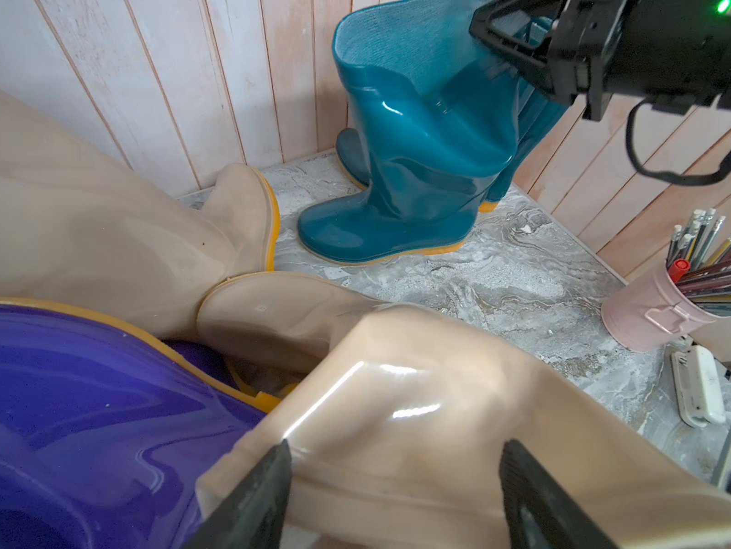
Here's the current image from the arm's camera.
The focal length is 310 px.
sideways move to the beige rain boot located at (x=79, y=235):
8 in to the left
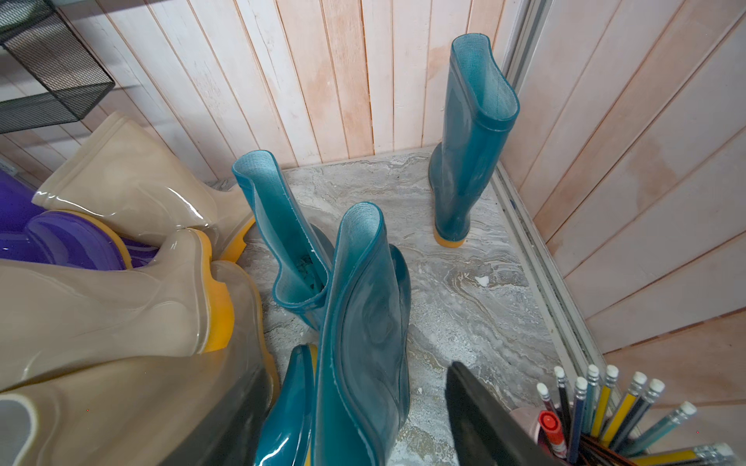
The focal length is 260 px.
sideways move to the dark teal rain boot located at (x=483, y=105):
5 in to the right
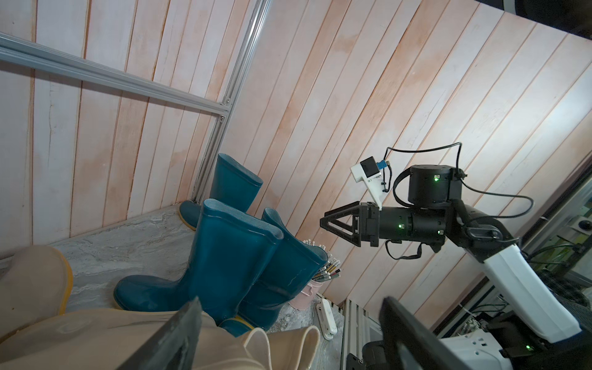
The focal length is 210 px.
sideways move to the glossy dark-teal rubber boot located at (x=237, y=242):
4 in to the left
